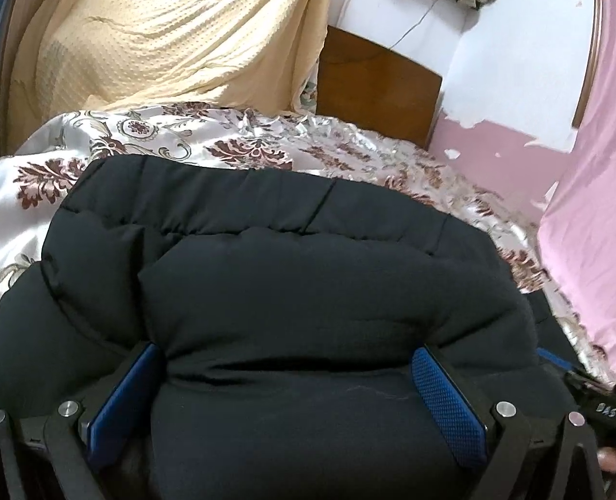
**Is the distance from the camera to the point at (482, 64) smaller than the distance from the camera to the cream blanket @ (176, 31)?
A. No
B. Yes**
A

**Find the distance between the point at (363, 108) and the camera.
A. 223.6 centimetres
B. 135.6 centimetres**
B

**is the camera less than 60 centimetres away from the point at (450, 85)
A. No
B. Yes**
A

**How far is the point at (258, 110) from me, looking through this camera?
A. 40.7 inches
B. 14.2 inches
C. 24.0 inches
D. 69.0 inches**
A

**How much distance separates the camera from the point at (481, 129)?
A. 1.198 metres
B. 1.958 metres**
A

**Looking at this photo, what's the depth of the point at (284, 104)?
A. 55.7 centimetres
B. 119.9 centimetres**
B

